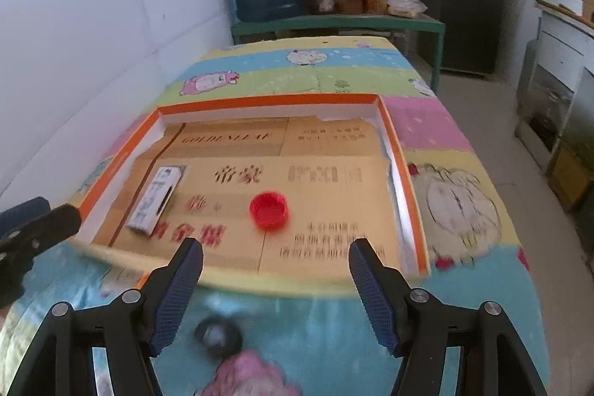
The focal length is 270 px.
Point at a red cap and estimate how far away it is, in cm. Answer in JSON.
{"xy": [269, 209], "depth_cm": 21.8}
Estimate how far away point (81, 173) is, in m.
0.31
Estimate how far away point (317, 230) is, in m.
0.20
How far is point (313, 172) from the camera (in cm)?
24.6
